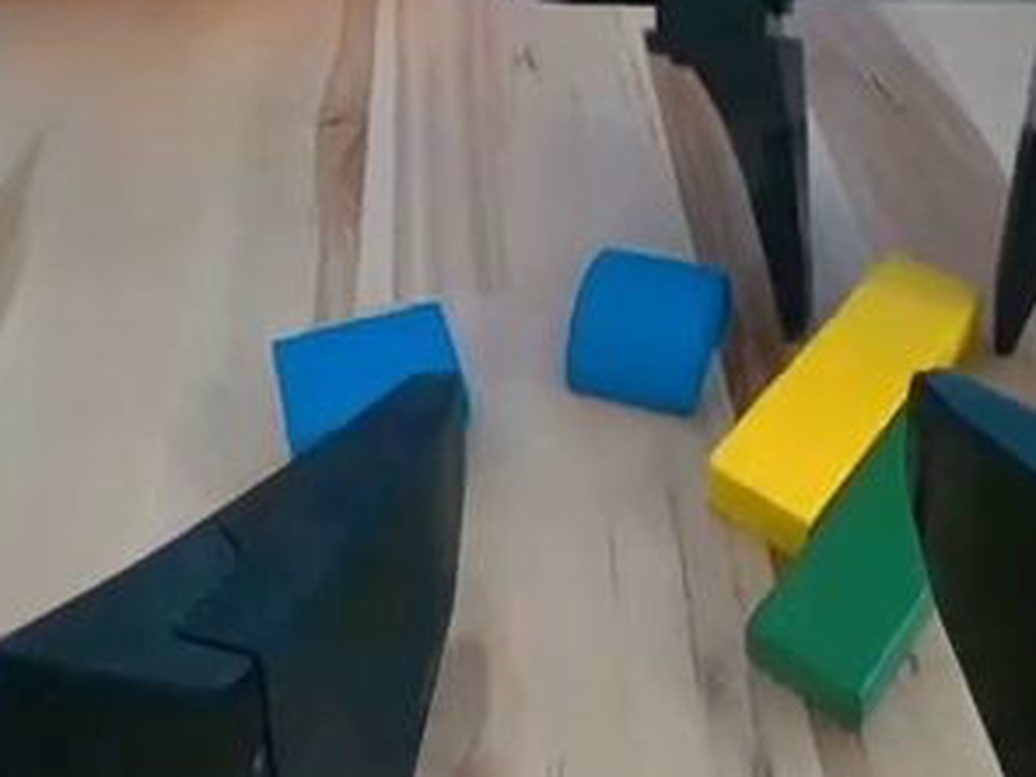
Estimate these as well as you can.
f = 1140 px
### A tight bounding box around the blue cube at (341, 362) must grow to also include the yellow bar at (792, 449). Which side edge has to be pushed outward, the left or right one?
right

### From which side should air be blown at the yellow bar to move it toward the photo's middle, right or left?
right

